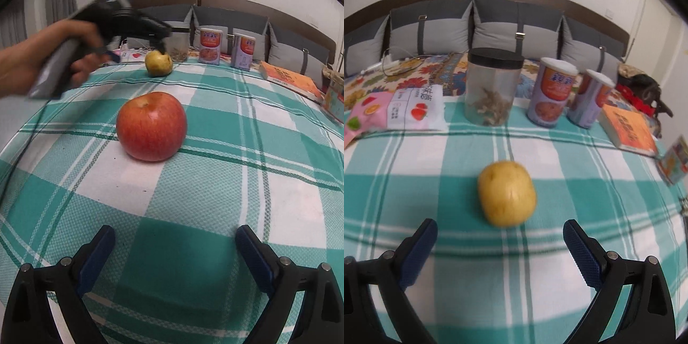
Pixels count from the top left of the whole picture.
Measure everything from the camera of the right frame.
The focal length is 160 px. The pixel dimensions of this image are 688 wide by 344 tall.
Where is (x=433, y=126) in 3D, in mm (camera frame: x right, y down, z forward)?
(-130, -73, 228)

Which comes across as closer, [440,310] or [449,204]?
[440,310]

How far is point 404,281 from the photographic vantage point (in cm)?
5.1

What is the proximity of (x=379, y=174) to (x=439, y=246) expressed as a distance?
0.443ft

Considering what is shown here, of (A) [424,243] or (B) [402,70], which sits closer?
(A) [424,243]

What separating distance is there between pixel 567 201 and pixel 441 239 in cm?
16.1

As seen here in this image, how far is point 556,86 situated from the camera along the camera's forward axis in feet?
0.752

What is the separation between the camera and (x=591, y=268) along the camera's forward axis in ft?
0.226

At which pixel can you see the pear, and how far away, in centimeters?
(507,194), 13.3 centimeters

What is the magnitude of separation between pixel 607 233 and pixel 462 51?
1.081 meters

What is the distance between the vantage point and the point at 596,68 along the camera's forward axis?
90.1cm

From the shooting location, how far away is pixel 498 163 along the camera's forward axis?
5.81 inches

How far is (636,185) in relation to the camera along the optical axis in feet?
0.859

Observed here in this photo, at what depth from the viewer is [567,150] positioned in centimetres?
26.8

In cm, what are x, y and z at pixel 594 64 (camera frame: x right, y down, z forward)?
(57.6, -75.7, 88.0)

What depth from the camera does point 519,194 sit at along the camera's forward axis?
13.7cm

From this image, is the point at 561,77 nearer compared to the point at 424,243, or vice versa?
the point at 424,243

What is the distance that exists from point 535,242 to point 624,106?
1.001 metres
